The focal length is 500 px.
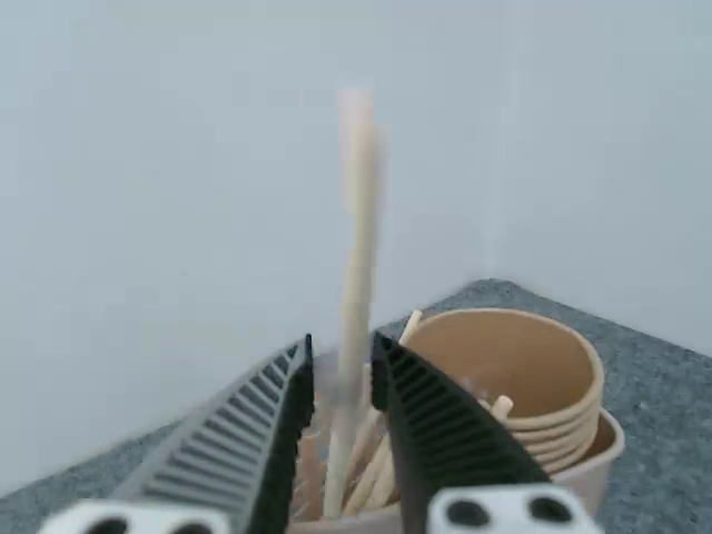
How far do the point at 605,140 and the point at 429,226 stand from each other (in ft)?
0.684

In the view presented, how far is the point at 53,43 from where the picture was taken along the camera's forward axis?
0.302m

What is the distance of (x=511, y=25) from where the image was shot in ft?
1.947

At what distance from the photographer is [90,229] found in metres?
0.348

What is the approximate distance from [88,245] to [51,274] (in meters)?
0.030

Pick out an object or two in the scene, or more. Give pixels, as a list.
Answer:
- basket [590,480]
- upright chopstick [356,223]

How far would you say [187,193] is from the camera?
15.23 inches

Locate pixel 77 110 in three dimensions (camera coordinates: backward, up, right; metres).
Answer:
(-0.321, 0.100, -0.176)

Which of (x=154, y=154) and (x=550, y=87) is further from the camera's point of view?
(x=550, y=87)

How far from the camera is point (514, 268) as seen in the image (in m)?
0.680

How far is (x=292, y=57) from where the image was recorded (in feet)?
1.360

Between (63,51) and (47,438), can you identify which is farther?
(47,438)

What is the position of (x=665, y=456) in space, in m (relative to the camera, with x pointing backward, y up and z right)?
(-0.398, -0.149, 0.247)

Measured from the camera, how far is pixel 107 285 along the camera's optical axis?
0.366 meters

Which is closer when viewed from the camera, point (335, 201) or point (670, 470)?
point (670, 470)

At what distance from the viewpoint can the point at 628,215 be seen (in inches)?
21.51

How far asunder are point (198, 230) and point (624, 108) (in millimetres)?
440

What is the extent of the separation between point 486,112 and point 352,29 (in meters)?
0.238
